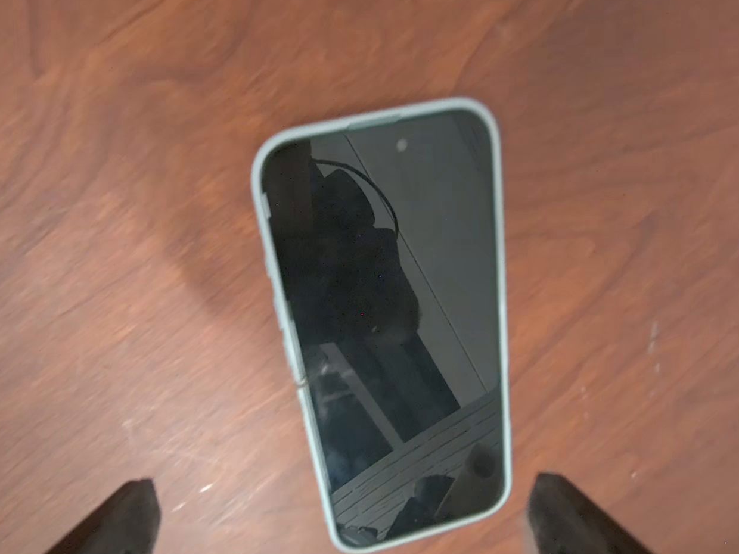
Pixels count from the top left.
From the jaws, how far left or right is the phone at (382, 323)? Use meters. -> right: 0.012 metres
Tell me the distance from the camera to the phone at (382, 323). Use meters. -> 0.136 metres
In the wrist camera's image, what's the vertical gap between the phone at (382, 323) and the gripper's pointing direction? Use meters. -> up: 0.009 metres
